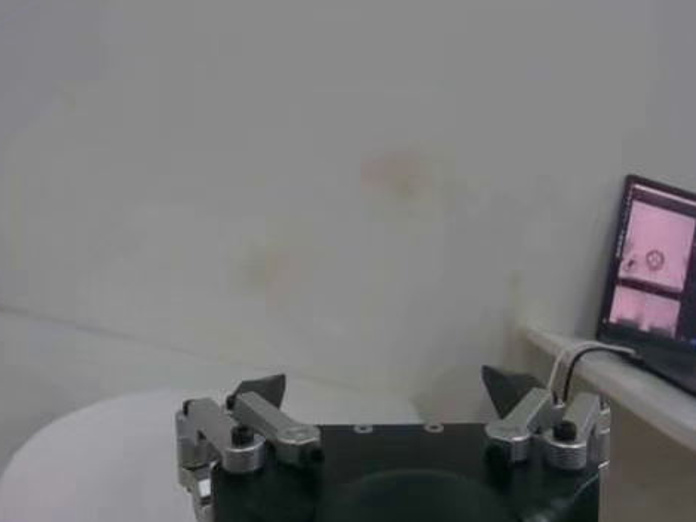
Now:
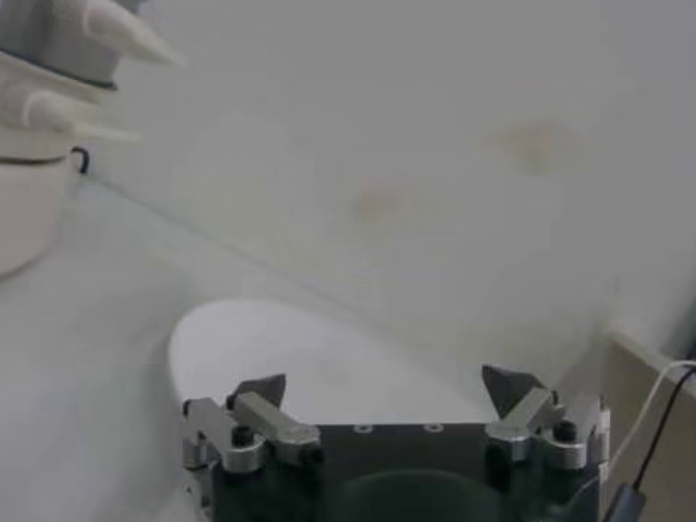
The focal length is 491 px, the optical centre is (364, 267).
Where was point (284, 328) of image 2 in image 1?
[166, 413]
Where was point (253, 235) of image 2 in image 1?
[155, 321]
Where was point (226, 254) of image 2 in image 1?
[129, 347]
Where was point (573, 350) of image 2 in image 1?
[492, 354]
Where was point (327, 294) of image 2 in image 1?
[241, 359]
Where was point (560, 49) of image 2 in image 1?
[397, 82]
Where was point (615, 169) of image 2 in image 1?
[481, 177]
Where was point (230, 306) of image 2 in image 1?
[101, 407]
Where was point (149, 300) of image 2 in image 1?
[21, 421]
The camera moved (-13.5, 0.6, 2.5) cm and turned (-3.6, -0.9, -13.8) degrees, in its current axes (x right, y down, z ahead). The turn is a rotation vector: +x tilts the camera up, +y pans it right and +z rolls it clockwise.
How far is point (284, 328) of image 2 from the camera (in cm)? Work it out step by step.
Same point in image 1: (166, 413)
Lens distortion: small
Corrected for the turn = (166, 413) rotated by (3.6, 0.9, 13.8) degrees = (153, 330)
Parallax in x = 153 - 284 = -131 px
Pixels from centre = 153 - 364 = -211 px
Depth = (focal length × move right - pixels from centre × move ahead) / parallax = (491 × (-13.5) - (-211) × 2.5) / (-131) = (-6628.5 - (-527.5)) / (-131) = -6101 / (-131) = 46.6 cm
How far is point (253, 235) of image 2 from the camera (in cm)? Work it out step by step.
Same point in image 1: (155, 321)
Lens distortion: small
Corrected for the turn = (155, 321) rotated by (3.6, 0.9, 13.8) degrees = (161, 240)
Parallax in x = 161 - 253 = -92 px
Pixels from centre = 161 - 364 = -203 px
Depth = (focal length × move right - pixels from centre × move ahead) / parallax = (491 × (-13.5) - (-203) × 2.5) / (-92) = (-6628.5 - (-507.5)) / (-92) = -6121 / (-92) = 66.5 cm
